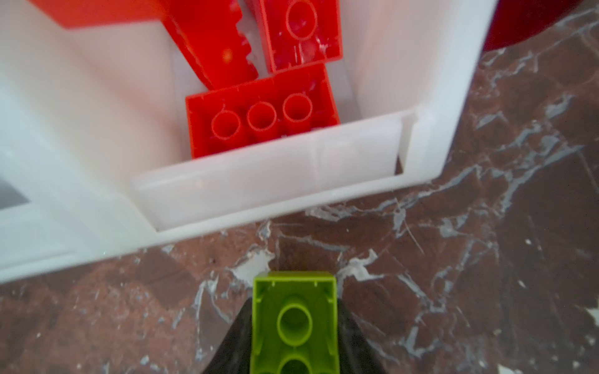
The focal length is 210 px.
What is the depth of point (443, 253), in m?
0.101
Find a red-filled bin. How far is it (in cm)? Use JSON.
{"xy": [248, 113], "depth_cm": 9.0}
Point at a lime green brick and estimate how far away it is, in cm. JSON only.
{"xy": [277, 357], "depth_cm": 7.6}
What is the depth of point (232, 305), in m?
0.103
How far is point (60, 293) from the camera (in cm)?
11.1
